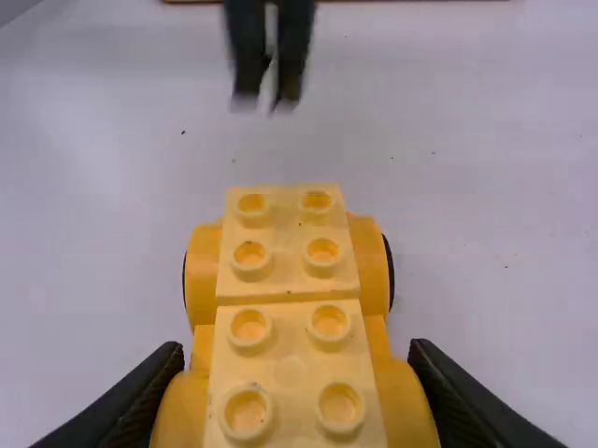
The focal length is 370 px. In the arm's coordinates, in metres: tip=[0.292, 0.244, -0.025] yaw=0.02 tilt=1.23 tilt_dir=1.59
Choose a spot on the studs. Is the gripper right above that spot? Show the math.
Studs: pixel (322, 255)
Spot straight below the gripper: (302, 362)
Error right in the image ≈ 0.005 m
Error up in the image ≈ 0.014 m
Image right, in the arm's axes = (cos(yaw), sin(yaw)) = (cos(0.02), sin(0.02)) = (1.000, 0.020)
Image up, in the arm's axes = (-sin(yaw), cos(yaw)) = (-0.020, 1.000)
Move = error right * image right + error up * image up = 0.005 * (1.000, 0.020) + 0.014 * (-0.020, 1.000) = (0.005, 0.014) m
New position = tip + move = (0.292, 0.244) + (0.005, 0.014) = (0.297, 0.258) m
Length of the move = sqrt(0.005^2 + 0.014^2) = 0.015 m
Lined up (within 0.02 m)? 0.015 < 0.02, so yes
